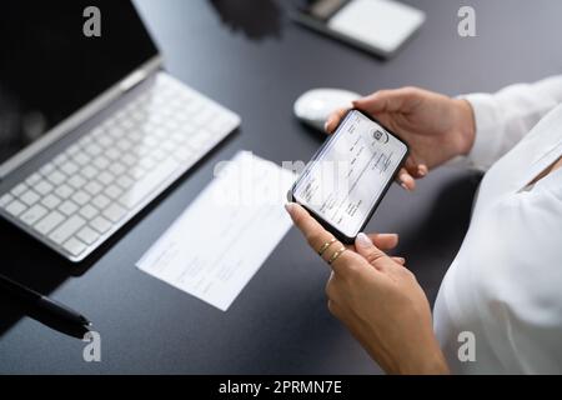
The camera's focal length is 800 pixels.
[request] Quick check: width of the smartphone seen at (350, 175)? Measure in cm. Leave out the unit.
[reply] 8.1
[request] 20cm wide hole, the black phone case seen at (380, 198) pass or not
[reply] Yes
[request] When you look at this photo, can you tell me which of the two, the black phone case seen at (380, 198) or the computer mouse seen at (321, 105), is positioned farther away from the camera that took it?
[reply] computer mouse
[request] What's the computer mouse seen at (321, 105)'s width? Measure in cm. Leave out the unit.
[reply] 5.1
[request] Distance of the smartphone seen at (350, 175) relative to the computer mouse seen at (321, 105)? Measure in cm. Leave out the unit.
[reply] 16.9
